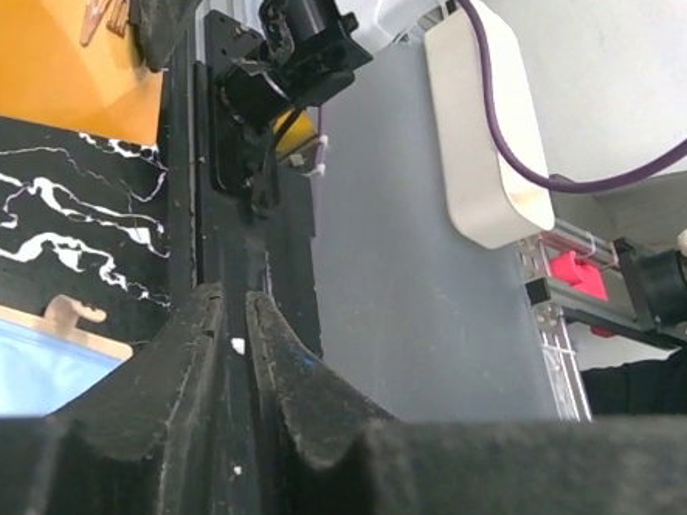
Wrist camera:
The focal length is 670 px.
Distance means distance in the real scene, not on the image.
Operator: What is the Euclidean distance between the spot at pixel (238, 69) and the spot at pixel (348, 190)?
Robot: 18.4 cm
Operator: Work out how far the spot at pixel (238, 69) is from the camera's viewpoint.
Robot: 56.0 cm
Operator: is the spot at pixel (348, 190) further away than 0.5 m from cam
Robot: yes
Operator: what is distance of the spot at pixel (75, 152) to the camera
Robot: 45.5 cm
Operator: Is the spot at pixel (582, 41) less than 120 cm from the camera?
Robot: no
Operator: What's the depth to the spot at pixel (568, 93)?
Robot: 223.5 cm
